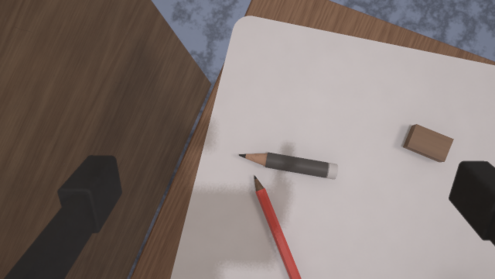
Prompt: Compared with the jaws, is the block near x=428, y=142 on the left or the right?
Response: right

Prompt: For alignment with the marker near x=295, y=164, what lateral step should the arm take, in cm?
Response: right 3

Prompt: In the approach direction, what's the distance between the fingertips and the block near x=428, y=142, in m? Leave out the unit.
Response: 0.19

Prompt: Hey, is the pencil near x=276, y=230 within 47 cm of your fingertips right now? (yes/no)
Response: Yes.

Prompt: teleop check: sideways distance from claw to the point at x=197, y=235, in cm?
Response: left 6

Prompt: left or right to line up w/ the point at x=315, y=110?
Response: right

